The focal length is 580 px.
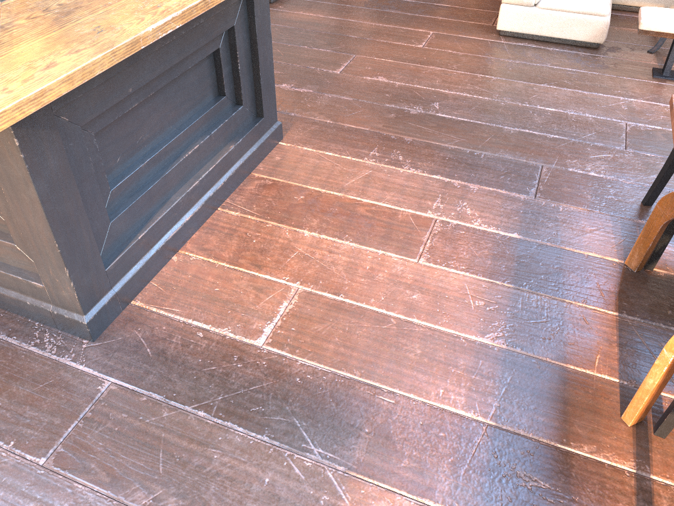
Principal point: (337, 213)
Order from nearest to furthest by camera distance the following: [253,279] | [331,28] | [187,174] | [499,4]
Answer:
[253,279] → [187,174] → [331,28] → [499,4]

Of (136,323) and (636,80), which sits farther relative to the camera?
(636,80)

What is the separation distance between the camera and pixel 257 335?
2136 mm

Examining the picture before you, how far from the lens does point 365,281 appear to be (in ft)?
7.74

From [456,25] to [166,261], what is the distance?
3226mm

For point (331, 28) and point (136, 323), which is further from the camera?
point (331, 28)

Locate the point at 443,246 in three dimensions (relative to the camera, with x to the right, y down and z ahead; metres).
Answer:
(0.46, 0.14, 2.53)

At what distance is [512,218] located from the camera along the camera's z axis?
2680mm

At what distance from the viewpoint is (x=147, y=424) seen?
1849mm

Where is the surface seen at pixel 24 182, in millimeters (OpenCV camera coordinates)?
(-920, -93, 1716)

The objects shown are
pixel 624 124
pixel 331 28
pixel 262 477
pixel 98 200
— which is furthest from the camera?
pixel 331 28

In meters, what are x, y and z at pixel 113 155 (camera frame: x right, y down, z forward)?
(-0.84, -0.22, 2.18)

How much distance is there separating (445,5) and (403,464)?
4197 mm

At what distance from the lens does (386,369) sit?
202cm

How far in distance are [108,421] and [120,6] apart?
4.51 ft

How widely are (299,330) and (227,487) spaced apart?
0.62m

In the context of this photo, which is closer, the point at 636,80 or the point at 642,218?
the point at 642,218

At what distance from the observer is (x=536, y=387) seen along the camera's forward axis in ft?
6.43

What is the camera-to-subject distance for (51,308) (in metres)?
2.09

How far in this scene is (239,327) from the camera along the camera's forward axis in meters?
2.16

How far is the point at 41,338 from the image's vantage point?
2121 millimetres

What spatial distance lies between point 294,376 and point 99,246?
84cm

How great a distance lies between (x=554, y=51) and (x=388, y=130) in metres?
1.71
